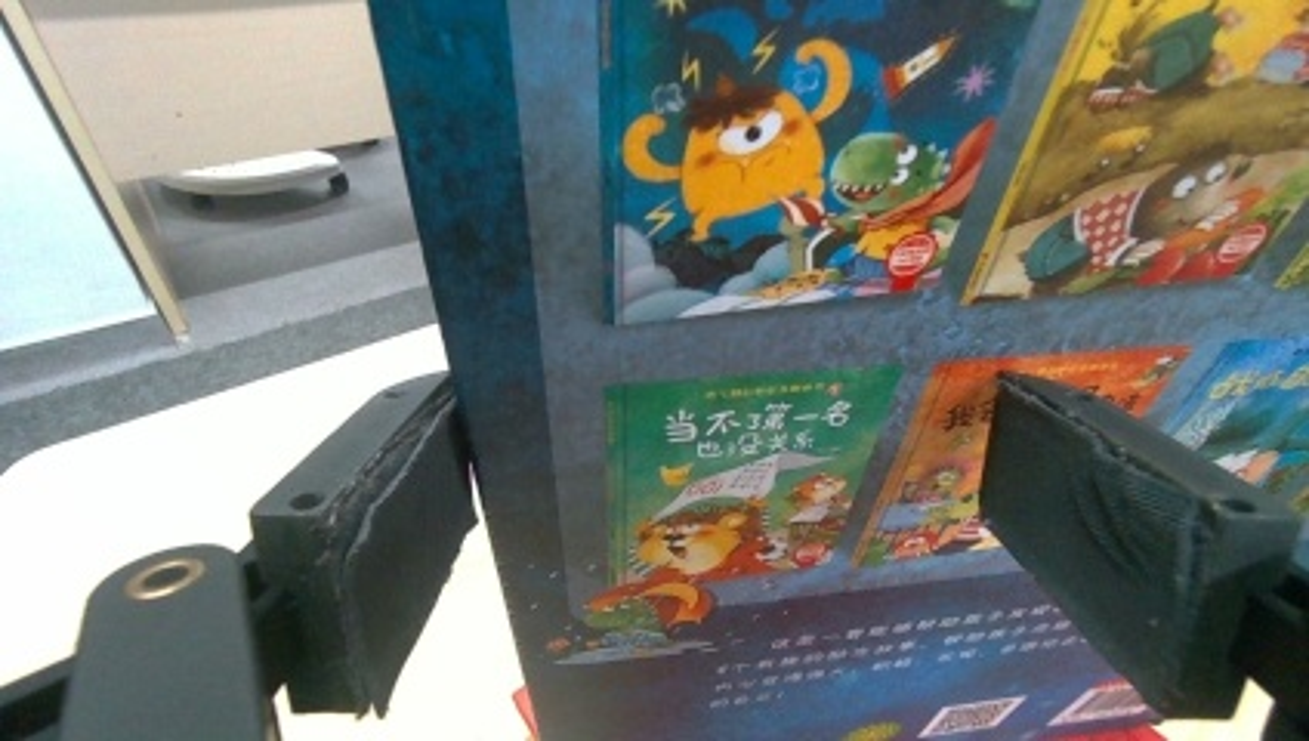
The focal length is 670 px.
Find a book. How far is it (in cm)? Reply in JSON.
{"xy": [798, 128], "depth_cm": 6.7}
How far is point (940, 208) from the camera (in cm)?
7.5
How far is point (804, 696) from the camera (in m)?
0.164
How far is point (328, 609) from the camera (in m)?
0.062
